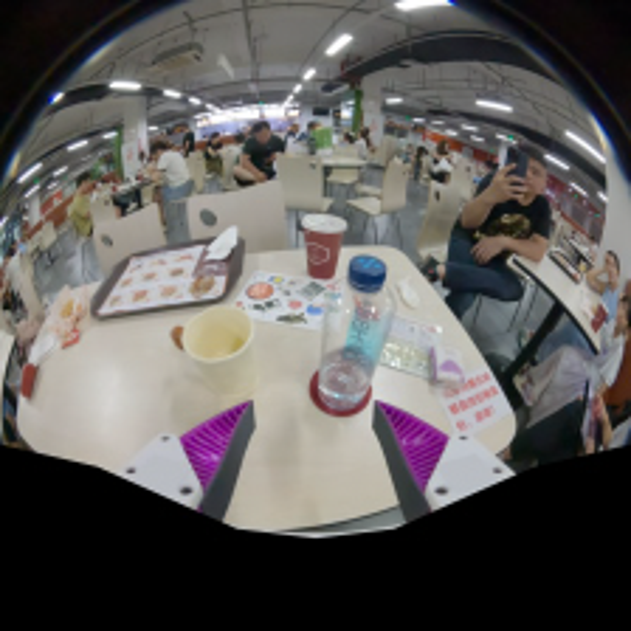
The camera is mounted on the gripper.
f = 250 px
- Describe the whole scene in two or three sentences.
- A pale table in a large indoor dining hall holds a dark tray with a printed paper liner, a pale yellow cup, a red paper cup with a white lid, and a clear bottle with a blue cap on a red coaster. A person in a dark T-shirt sits to the right holding up a phone, and other people sit among the tables and chairs behind. Two gripper fingers with purple inner ribs reach in from the bottom of the view.
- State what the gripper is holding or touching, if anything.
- Nothing; its jaws are empty.
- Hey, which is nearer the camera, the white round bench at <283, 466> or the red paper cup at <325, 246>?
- The white round bench
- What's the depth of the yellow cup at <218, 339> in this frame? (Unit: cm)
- 33.1 centimetres
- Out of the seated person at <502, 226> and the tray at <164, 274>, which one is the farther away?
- The seated person
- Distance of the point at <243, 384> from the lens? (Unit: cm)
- 30.2 centimetres
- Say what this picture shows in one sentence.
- A gripper with purple-lined fingers is open over a pale table holding cups, a bottle and a tray in a busy cafeteria.
